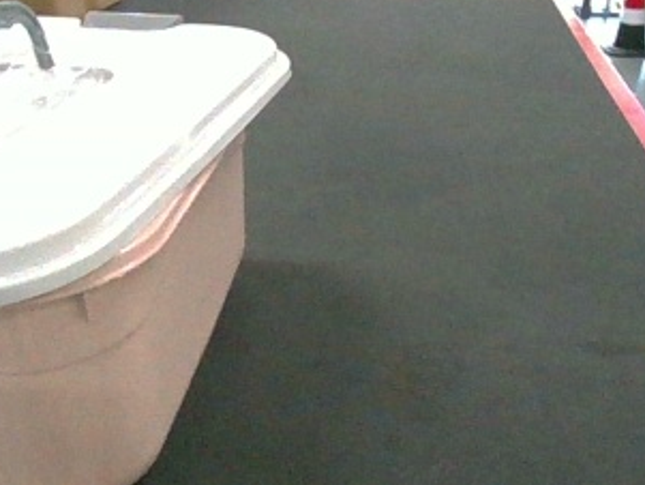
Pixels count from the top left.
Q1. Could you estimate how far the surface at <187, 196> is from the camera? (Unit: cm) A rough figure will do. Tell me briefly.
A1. 40 cm.

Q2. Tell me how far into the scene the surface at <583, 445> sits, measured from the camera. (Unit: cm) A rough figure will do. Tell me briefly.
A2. Around 45 cm.

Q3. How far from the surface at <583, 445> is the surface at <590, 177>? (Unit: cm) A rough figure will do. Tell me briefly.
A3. ~41 cm

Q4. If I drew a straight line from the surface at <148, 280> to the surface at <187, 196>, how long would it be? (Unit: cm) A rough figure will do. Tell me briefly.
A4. roughly 4 cm

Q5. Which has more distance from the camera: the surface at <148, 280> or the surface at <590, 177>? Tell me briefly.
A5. The surface at <590, 177>, by depth.

